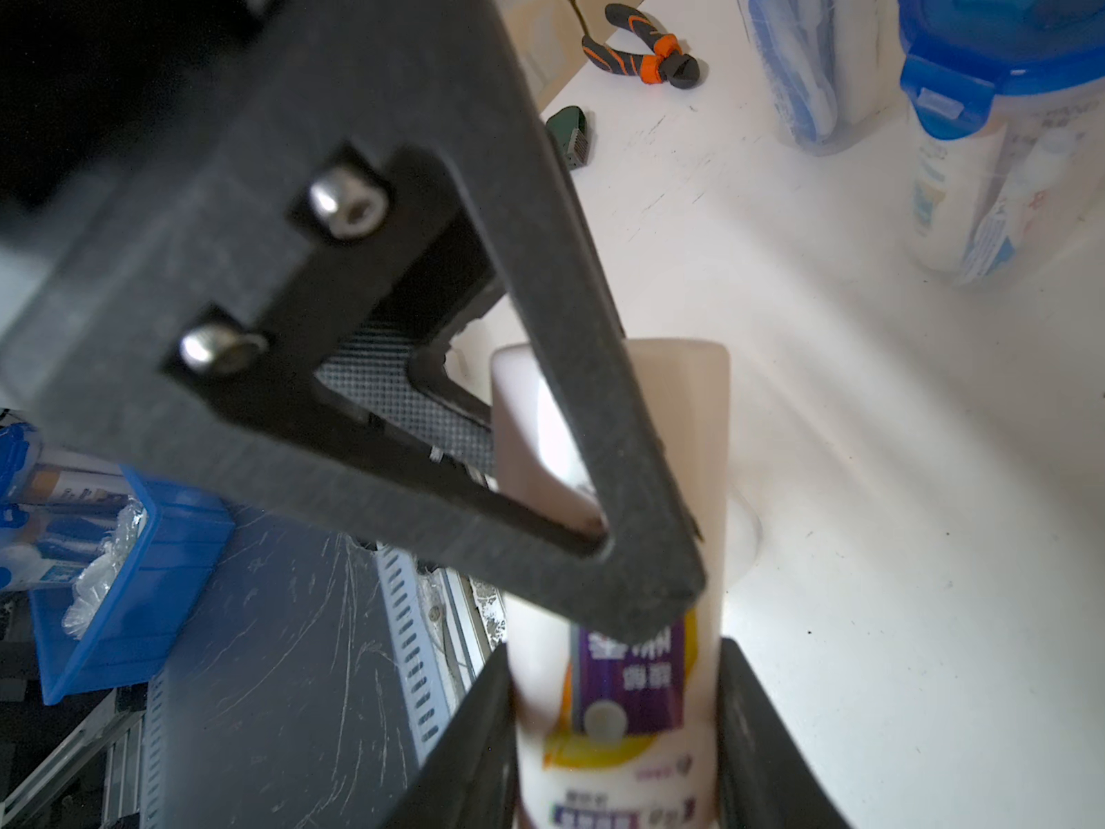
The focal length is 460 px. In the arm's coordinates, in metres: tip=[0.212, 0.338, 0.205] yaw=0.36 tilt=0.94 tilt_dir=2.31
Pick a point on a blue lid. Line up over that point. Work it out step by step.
Blue lid: pixel (1003, 47)
Going straight down, the gripper lands at: (609, 670)
Gap right in the picture ≈ 0.114 m
Gap up in the picture ≈ 0.164 m
Picture right, in the arm's axes = (cos(yaw), sin(yaw)) = (cos(0.36), sin(0.36)) = (0.936, 0.352)
Picture up, in the arm's axes = (-sin(yaw), cos(yaw)) = (-0.352, 0.936)
Move = gap right * picture right + gap up * picture up = 0.114 * (0.936, 0.352) + 0.164 * (-0.352, 0.936) = (0.049, 0.194) m
Target = tip + move = (0.212, 0.338) + (0.049, 0.194) = (0.261, 0.532) m
Distance to move = sqrt(0.049^2 + 0.194^2) = 0.200 m
Already lined up (within 0.02 m)? 0.200 >= 0.02, so no
